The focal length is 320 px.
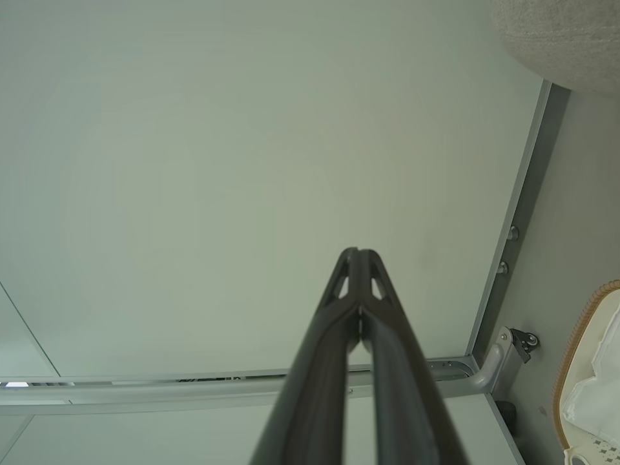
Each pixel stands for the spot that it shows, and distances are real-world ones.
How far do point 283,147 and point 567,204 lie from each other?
573 mm

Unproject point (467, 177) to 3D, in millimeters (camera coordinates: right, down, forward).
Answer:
(328, -112, 619)

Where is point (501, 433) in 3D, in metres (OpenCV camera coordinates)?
(0.435, 0.460, 0.660)

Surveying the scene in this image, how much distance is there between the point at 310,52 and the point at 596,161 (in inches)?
21.15

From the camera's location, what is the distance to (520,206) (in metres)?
0.712

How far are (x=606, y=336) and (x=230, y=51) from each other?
705 millimetres

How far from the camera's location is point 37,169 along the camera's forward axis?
64.9 centimetres

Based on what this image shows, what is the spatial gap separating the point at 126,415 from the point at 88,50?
817 millimetres

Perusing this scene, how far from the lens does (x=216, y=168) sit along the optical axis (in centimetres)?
63.9

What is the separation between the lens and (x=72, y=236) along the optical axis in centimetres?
72.3

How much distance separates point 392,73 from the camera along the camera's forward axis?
0.538 meters

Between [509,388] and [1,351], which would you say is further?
[1,351]

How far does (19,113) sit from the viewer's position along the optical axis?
599mm

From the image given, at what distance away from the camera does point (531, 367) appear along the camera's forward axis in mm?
682

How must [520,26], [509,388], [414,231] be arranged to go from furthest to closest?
[509,388] > [414,231] > [520,26]

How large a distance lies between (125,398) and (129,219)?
52.1 centimetres

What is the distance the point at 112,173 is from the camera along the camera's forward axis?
2.129 feet

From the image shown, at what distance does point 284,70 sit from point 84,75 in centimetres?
33.9

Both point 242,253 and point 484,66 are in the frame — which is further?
point 242,253

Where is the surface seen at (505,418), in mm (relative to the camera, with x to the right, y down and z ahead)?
(499, 481, 742)

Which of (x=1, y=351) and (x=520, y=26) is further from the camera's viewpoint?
(x=1, y=351)

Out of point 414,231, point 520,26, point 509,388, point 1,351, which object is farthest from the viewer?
point 1,351

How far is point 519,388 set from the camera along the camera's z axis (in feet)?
2.394
